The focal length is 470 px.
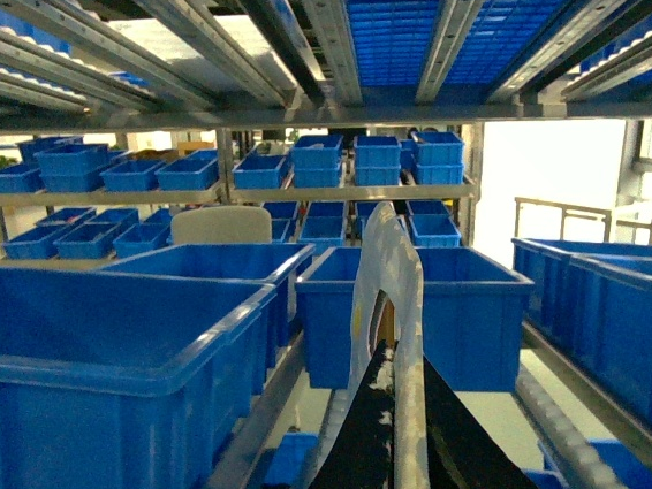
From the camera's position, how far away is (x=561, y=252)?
0.78m

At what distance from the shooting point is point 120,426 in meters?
0.34

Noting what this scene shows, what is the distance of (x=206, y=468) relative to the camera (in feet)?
1.43

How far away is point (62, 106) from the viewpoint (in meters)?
1.03

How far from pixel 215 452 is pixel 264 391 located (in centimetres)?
16.2

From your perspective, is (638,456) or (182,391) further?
(638,456)

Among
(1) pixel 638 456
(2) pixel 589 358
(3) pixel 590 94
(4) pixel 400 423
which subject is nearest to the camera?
(4) pixel 400 423

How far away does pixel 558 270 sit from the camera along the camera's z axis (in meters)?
0.79

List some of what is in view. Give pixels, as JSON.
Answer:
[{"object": "bag", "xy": [387, 267]}]

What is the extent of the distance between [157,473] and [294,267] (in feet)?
1.56

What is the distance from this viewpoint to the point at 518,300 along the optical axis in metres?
0.66

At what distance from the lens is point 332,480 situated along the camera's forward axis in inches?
2.45

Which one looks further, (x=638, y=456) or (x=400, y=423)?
(x=638, y=456)

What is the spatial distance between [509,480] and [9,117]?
52.31 inches

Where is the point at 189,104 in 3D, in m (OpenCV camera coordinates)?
(-0.294, -0.305, 1.022)

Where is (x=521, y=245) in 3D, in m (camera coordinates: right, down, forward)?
(0.407, 0.002, 0.941)

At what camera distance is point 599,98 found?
0.88 meters

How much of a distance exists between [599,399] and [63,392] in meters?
0.63
